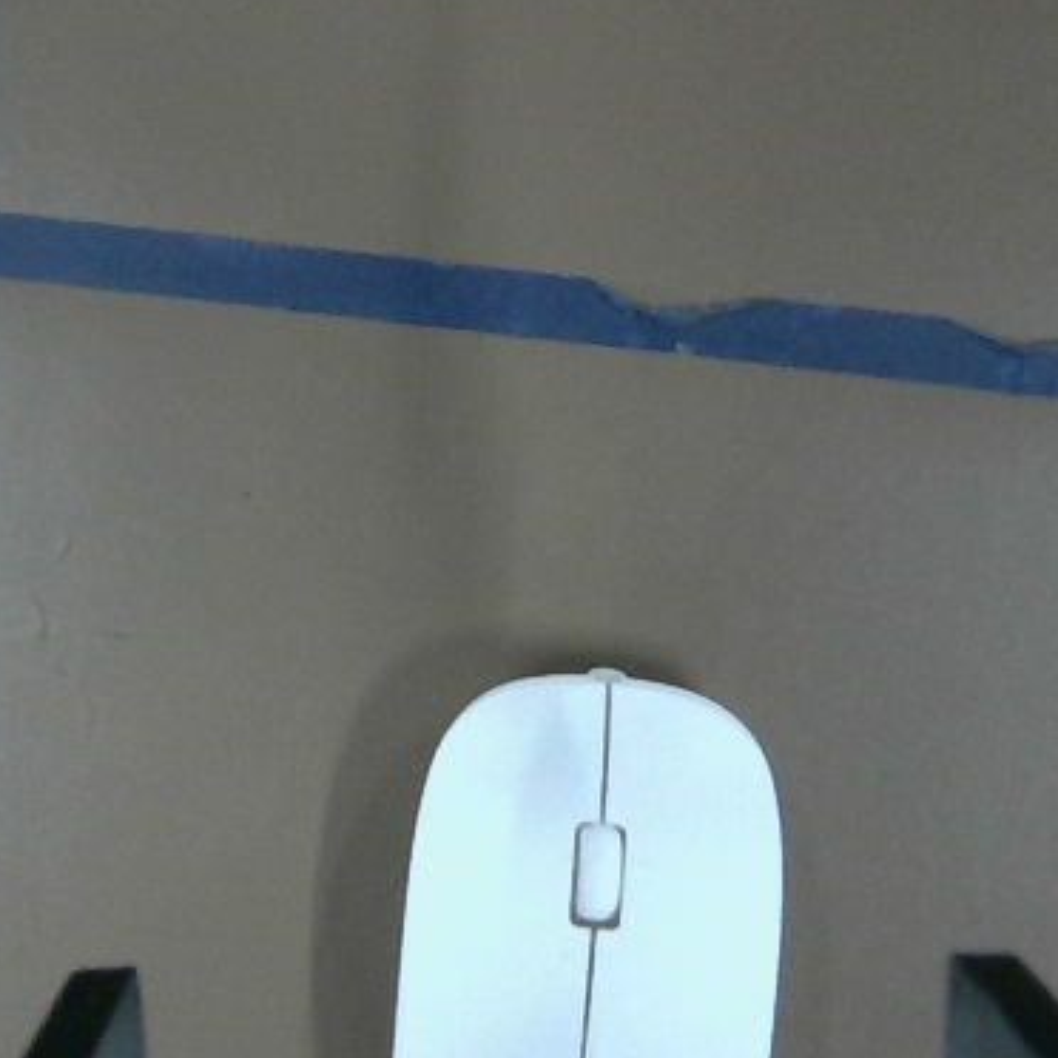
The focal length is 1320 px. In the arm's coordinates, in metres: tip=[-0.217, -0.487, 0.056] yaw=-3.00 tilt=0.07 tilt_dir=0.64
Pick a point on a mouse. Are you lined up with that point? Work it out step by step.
Mouse: pixel (592, 868)
Going straight down, the gripper lands at: (532, 862)
Gap right in the picture ~ 0.009 m
Gap up in the picture ~ -0.001 m
Picture right, in the arm's axes = (cos(yaw), sin(yaw)) = (cos(-3.00), sin(-3.00)) = (-0.990, -0.141)
Picture up, in the arm's axes = (-sin(yaw), cos(yaw)) = (0.141, -0.990)
Move = gap right * picture right + gap up * picture up = 0.009 * (-0.990, -0.141) + (-0.001) * (0.141, -0.990) = (-0.009, 0.000) m
New position = tip + move = (-0.217, -0.487) + (-0.009, 0.000) = (-0.226, -0.487) m
Distance to move = sqrt((-0.009)**2 + 0.000**2) = 0.009 m
Lined up (within 0.02 m)? 0.009 < 0.02, so yes
